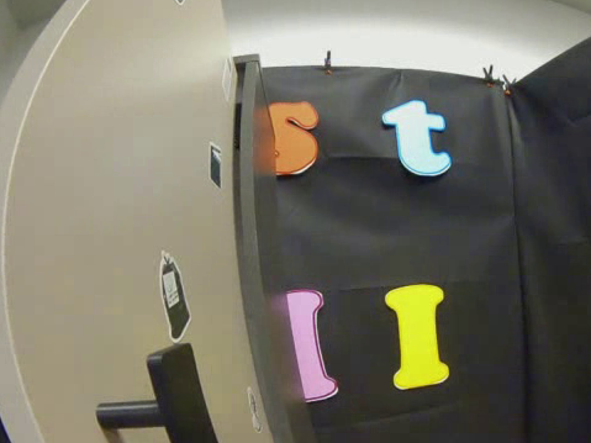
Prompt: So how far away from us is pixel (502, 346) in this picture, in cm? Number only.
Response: 84.6

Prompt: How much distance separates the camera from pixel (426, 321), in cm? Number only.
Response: 87.1

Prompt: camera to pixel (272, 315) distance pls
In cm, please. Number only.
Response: 40.6

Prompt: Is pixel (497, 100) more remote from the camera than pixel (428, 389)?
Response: yes

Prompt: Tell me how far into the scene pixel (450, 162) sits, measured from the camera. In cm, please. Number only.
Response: 96.2

